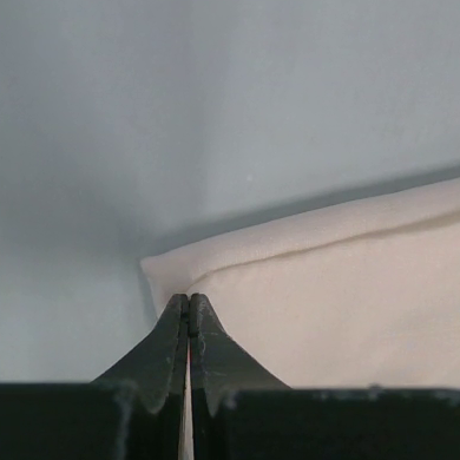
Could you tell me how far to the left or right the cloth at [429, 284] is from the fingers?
Right 0.106 m
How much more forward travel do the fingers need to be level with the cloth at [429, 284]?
About 0.034 m
